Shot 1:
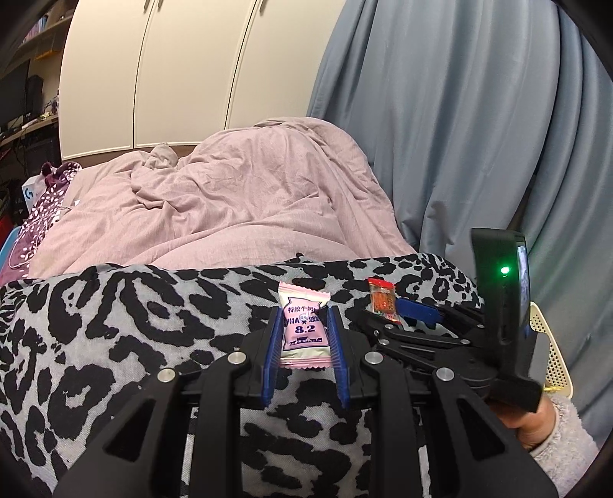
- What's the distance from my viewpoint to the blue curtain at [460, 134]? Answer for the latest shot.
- 45.8 cm
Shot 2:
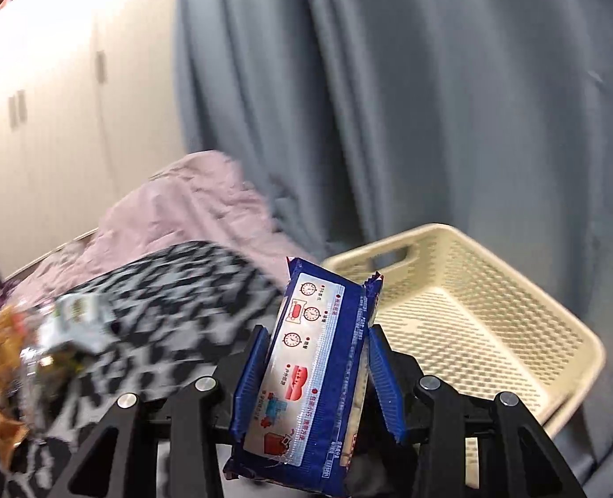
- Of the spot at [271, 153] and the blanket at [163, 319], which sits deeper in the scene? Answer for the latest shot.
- the spot at [271, 153]
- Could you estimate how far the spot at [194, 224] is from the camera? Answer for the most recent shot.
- 73.3 cm
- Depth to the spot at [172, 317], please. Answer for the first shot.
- 16.8 cm
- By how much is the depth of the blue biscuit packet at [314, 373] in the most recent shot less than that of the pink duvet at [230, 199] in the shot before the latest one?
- 51.4 cm
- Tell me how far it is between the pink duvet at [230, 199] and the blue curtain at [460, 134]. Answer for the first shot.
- 64.8 cm
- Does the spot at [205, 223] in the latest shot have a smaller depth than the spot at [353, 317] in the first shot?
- nope
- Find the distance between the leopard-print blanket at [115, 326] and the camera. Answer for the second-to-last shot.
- 14.1 cm
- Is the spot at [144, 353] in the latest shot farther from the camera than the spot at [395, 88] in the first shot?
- nope
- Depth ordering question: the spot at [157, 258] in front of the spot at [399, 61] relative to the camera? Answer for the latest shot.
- nope
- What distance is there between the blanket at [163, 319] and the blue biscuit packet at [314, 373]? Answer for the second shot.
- 20.5 cm
